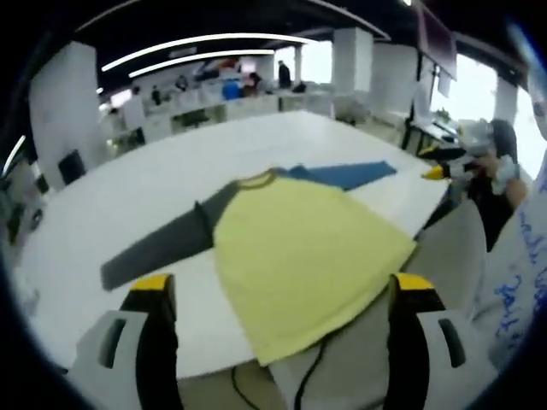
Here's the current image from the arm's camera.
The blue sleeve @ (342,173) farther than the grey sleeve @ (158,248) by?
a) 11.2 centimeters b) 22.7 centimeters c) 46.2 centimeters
b

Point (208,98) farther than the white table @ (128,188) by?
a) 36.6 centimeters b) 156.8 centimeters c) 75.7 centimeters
b

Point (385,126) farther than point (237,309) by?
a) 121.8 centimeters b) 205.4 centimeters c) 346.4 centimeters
c

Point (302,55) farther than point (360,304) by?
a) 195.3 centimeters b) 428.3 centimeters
b

